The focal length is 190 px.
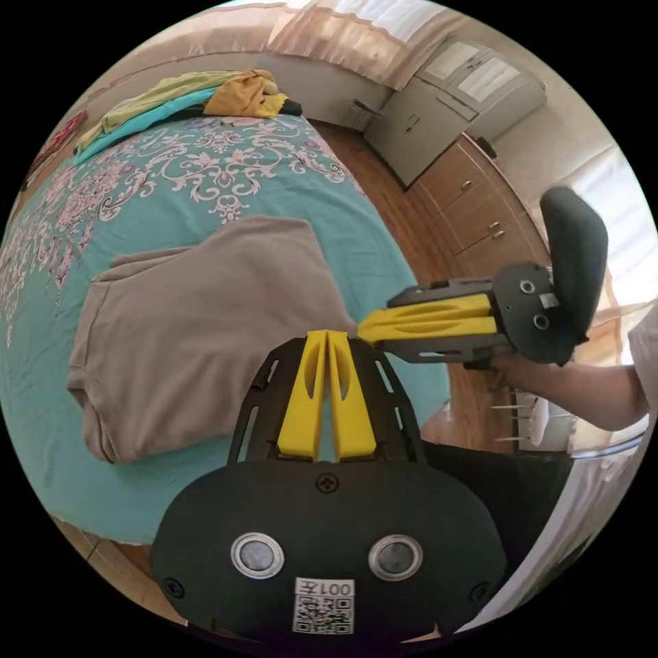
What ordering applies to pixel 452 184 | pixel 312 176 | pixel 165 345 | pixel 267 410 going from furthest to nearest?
pixel 452 184 → pixel 312 176 → pixel 165 345 → pixel 267 410

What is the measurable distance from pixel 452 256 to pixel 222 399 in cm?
190.7

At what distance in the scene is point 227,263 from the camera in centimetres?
21.2

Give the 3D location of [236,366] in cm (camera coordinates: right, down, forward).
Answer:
(-10.2, 3.4, 18.9)

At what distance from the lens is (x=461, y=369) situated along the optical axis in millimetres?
1390

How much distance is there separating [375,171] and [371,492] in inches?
86.73

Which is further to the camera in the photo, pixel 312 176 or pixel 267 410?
pixel 312 176

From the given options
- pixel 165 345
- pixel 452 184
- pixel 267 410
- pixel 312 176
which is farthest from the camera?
pixel 452 184

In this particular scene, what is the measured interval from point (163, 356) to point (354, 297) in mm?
259

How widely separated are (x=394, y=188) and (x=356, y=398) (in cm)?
212.7

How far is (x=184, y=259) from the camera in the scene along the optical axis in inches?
7.63

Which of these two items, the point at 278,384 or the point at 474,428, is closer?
the point at 278,384

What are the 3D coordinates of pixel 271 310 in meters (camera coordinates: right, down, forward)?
(-0.071, -0.028, 0.217)

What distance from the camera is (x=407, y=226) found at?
1.453 m

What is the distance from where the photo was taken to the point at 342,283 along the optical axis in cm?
27.9

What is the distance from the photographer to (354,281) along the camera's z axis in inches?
11.38

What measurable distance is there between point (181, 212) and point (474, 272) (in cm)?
186.1

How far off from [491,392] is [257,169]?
7.729 ft

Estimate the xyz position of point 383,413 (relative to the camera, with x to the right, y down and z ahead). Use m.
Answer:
(0.021, 0.032, 0.073)

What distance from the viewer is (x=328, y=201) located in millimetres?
311

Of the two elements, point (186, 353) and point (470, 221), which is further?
point (470, 221)

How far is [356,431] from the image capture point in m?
0.067

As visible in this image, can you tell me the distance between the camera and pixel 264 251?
22.7cm
